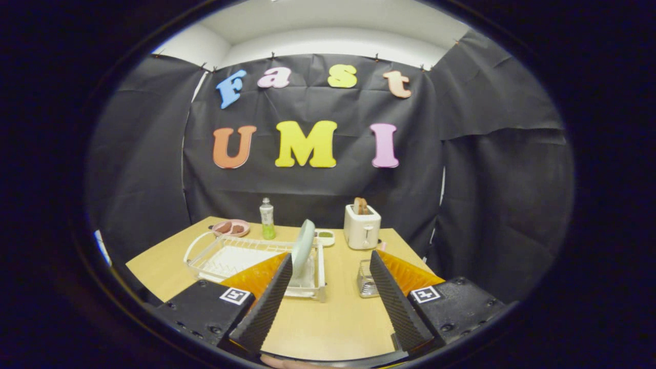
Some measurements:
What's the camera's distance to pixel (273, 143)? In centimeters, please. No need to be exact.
It's roughly 88 centimeters from the lens.
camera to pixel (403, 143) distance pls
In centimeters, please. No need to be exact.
The depth is 92 centimeters.
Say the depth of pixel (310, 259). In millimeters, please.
Somewhere near 539 millimeters.
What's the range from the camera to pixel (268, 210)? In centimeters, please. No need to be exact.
Close to 69 centimeters.
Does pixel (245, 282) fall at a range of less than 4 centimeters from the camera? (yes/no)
no
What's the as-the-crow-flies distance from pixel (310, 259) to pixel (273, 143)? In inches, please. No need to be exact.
Around 29 inches.
